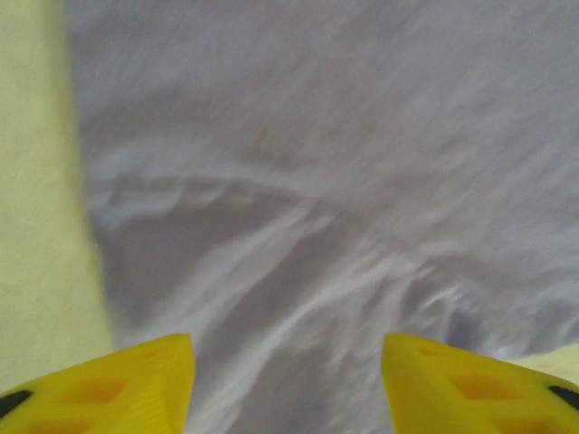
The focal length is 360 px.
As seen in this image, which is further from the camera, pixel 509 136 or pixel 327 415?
pixel 327 415

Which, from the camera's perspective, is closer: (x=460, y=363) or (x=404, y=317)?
(x=460, y=363)

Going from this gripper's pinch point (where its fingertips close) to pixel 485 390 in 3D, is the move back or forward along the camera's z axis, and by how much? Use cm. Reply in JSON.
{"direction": "back", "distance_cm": 2.2}

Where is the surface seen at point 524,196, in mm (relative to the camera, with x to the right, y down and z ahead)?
(104, -9, 152)

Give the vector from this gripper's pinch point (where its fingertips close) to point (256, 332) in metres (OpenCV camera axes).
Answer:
(-0.013, 0.014, 0.059)

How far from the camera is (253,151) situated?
13.0cm

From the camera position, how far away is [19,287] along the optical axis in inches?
5.17

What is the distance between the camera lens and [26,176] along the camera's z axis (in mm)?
121

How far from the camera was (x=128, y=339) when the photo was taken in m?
0.14

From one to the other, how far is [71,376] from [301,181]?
9.4cm

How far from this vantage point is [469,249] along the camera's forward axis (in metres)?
0.16

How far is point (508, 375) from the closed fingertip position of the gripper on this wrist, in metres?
0.05

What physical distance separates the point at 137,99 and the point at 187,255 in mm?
59

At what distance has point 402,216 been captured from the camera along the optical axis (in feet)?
0.48

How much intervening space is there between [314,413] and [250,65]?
0.513 feet

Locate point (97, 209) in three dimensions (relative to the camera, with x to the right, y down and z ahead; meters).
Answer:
(-0.067, -0.003, 0.127)

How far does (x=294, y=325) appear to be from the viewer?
154 millimetres

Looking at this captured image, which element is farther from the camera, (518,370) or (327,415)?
(327,415)

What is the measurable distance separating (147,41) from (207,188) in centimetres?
5.2

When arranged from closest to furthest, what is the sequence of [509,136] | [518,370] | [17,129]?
[518,370]
[17,129]
[509,136]

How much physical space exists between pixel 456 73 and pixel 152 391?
141 mm

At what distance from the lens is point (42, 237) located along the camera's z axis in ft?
0.42

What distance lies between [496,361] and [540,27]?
12.8 centimetres

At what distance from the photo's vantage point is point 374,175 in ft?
0.46

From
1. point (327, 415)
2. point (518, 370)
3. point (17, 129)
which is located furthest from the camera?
point (327, 415)

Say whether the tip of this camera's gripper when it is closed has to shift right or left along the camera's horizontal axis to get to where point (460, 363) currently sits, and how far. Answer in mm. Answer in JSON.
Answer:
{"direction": "right", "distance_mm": 35}

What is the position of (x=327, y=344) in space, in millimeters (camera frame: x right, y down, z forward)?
(19, 57, 159)
